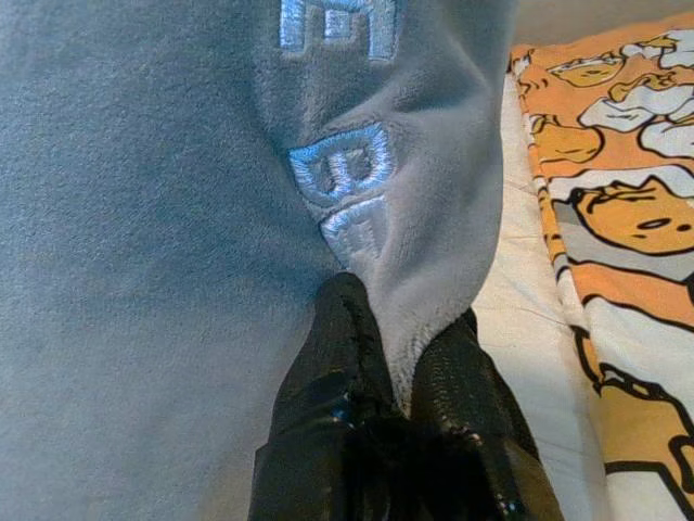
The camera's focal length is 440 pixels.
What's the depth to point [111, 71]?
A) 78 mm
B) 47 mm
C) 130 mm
A) 78 mm
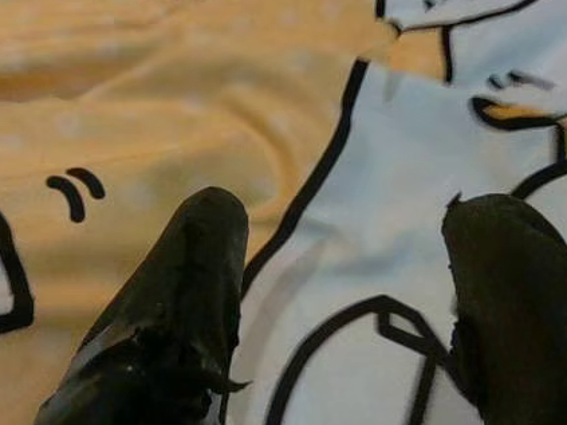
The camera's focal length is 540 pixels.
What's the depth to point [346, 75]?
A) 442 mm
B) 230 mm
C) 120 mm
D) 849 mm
B) 230 mm
